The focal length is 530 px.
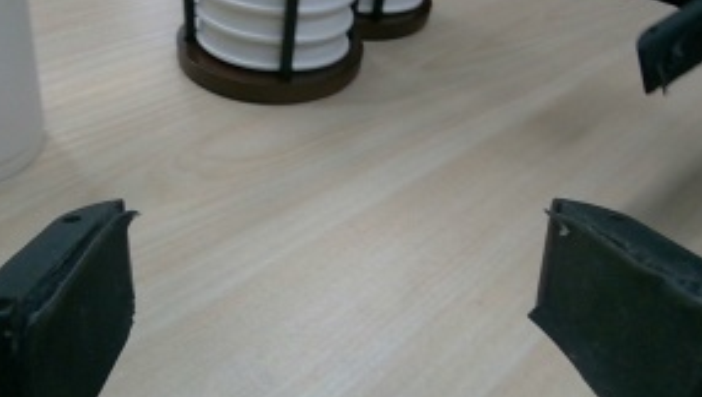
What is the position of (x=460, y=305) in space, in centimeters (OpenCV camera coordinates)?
(3.7, 3.6, 18.7)

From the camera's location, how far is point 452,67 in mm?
326

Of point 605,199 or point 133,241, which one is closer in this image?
point 133,241

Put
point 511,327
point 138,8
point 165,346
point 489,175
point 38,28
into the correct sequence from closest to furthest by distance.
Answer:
point 165,346 → point 511,327 → point 489,175 → point 38,28 → point 138,8

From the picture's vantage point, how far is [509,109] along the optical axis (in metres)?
0.295

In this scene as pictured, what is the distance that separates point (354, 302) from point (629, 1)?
15.65 inches

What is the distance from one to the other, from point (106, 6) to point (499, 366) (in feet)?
1.064

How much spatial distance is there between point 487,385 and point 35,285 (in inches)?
5.35

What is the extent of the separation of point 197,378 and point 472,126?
0.614 ft

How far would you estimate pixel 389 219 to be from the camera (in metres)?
0.215

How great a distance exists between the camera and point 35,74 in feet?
0.654

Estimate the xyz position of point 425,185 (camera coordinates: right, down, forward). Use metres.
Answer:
(0.032, -0.006, 0.236)

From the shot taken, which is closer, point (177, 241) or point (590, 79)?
point (177, 241)

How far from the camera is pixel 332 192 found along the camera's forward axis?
223 mm

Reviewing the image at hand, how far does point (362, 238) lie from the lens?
205mm

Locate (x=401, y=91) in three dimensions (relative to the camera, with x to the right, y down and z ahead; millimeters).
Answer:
(27, -59, 297)

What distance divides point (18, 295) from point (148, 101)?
212 millimetres

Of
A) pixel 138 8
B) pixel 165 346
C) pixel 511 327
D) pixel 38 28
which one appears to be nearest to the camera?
pixel 165 346

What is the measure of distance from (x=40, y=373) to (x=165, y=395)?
9.0cm

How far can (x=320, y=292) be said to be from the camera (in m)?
0.181

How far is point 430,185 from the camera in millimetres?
236

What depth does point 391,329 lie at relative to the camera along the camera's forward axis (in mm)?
174

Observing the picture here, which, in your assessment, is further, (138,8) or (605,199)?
(138,8)
